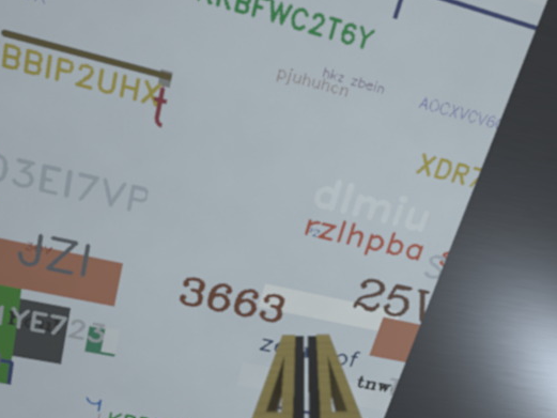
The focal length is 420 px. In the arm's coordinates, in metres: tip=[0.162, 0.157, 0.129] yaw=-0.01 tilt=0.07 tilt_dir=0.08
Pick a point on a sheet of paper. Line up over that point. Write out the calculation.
Sheet of paper: pixel (217, 127)
Going straight down, the gripper lands at: (291, 217)
Gap right in the image ≈ -0.028 m
Gap up in the image ≈ 0.040 m
Image right, in the arm's axes = (cos(yaw), sin(yaw)) = (cos(-0.01), sin(-0.01)) = (1.000, -0.010)
Image up, in the arm's axes = (-sin(yaw), cos(yaw)) = (0.010, 1.000)
Move = gap right · image right + gap up · image up = -0.028 · (1.000, -0.010) + 0.040 · (0.010, 1.000) = (-0.028, 0.040) m
Goal = tip + move = (0.162, 0.157) + (-0.028, 0.040) = (0.134, 0.197) m
Length of the move = √((-0.028)² + 0.040²) = 0.049 m
Lined up to begin with (within 0.02 m)? 0.049 ≥ 0.02, so no
